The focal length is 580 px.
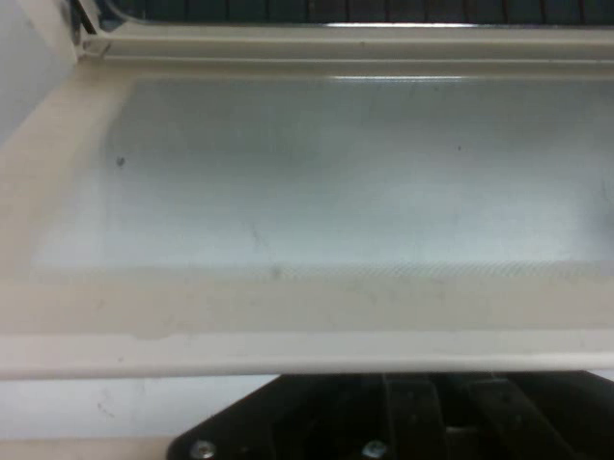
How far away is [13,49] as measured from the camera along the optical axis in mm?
374

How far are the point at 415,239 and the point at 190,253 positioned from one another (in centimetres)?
13.6

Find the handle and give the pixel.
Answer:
[289, 354]

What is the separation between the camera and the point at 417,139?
1.210 ft

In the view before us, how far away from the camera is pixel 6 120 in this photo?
36.4 cm

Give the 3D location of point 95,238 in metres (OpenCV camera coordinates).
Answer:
(-0.126, 0.005, 0.350)

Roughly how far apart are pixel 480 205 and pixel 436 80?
3.41 inches

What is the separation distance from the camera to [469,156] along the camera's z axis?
0.367m

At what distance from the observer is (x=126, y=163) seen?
1.179ft

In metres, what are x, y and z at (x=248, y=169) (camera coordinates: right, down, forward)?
(-0.036, -0.038, 0.361)

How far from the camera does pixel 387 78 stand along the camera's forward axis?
14.83 inches

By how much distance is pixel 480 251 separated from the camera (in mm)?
354

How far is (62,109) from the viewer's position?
0.366m

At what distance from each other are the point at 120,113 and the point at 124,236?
0.079m

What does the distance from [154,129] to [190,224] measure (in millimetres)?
65
